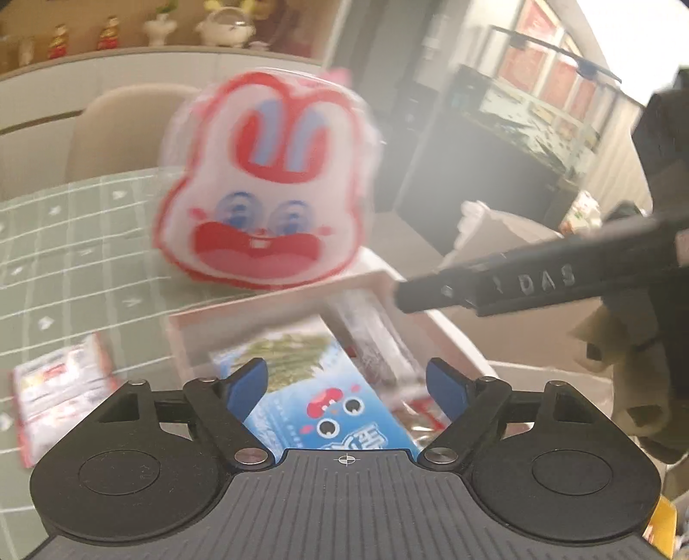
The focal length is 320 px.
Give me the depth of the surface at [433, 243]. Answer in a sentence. I'd say 2225 millimetres.
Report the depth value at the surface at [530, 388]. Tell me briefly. Approximately 325 millimetres.
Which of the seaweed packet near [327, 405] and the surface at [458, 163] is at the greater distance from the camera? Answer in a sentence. That would be the surface at [458, 163].
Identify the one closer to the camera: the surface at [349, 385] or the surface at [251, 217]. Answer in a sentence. The surface at [349, 385] sits closer.
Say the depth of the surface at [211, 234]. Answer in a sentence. The depth is 260 millimetres.
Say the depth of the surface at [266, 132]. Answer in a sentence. Its depth is about 231 millimetres.
